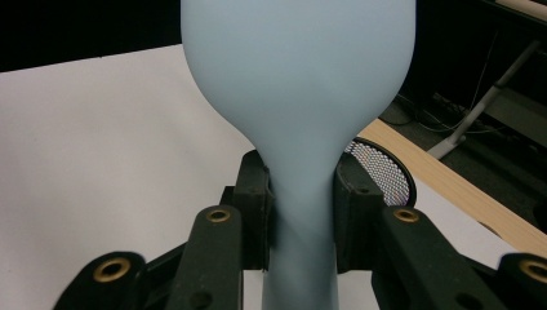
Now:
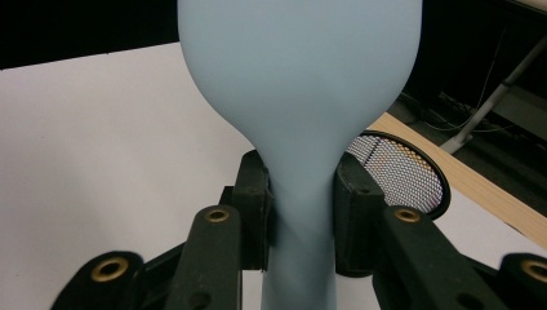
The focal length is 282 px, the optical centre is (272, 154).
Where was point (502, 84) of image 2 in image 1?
[494, 86]
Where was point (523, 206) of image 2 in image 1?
[500, 206]
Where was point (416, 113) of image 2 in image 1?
[410, 113]
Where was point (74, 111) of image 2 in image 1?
[67, 114]
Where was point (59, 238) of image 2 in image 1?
[51, 236]
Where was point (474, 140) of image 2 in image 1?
[467, 141]
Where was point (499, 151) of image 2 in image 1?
[492, 152]
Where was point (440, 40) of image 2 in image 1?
[434, 42]
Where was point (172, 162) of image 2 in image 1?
[161, 164]
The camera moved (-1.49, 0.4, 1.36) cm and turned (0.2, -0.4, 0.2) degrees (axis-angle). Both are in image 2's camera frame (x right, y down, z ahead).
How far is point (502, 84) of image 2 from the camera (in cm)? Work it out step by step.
In image 1: (494, 86)
Lens distortion: small
With the camera's turn undone = (494, 86) rotated by (-0.2, 0.4, -0.2) degrees = (497, 86)
Disparity in x = 497 − 502 = -5 px, too small to triangulate
Depth by eye ≈ 126.8 cm
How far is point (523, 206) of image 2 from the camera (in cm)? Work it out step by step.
In image 1: (500, 206)
Lens distortion: small
With the camera's turn undone = (500, 206) rotated by (-0.2, 0.4, -0.2) degrees = (504, 207)
Disparity in x = 504 − 523 = -19 px
Pixels from centre = 504 − 272 = 232 px
Depth = (focal length × move right − pixels from centre × move ahead) / disparity = (282 × (-1.49) − 232 × 1.36) / (-19) = (-420.18 − 315.52) / (-19) = -735.7 / (-19) = 38.7 cm
